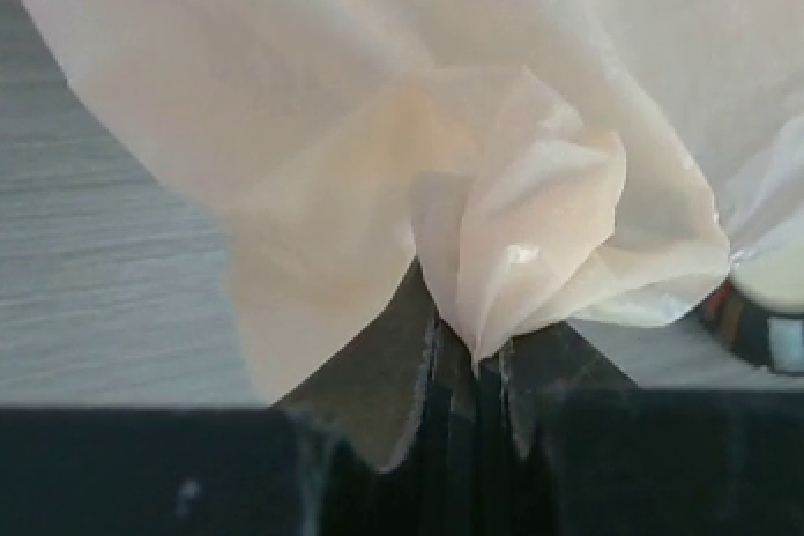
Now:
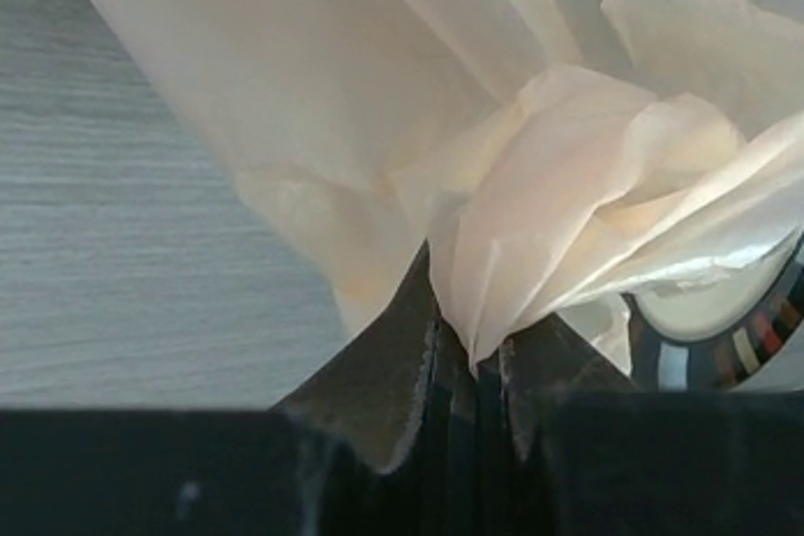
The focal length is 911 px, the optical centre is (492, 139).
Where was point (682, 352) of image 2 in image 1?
[796, 324]
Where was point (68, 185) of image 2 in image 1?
[171, 239]
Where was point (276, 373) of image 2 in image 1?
hidden
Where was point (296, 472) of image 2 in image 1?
on the gripper
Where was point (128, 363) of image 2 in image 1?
[249, 385]
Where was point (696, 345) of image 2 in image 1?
out of view
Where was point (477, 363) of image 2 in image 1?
on the gripper
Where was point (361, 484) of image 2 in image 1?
on the gripper
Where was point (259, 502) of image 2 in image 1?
on the gripper
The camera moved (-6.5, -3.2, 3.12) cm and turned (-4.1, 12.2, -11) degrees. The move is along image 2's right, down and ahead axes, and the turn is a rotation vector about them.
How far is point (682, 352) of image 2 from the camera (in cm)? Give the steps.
Same point in image 1: (796, 324)
Lens distortion: small
Without the rotation = (796, 324) rotated by (4.1, -12.2, 11) degrees = (558, 284)
Parallax in x = 558 - 682 = -124 px
Pixels from centre = 558 - 492 = 66 px
Depth = (focal length * move right - pixels from centre * move ahead) / parallax = (911 * (-6.5) - 66 * 3.12) / (-124) = (-5921.5 - 205.92) / (-124) = -6127.42 / (-124) = 49.4 cm
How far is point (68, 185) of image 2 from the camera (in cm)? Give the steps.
Same point in image 1: (171, 239)
Lens distortion: small
Without the rotation = (171, 239) rotated by (4.1, -12.2, 11) degrees = (-75, 91)
Parallax in x = -75 - 68 = -143 px
Pixels from centre = -75 - 492 = -567 px
Depth = (focal length * move right - pixels from centre * move ahead) / parallax = (911 * (-6.5) - (-567) * 3.12) / (-143) = (-5921.5 - (-1769.04)) / (-143) = -4152.46 / (-143) = 29.0 cm
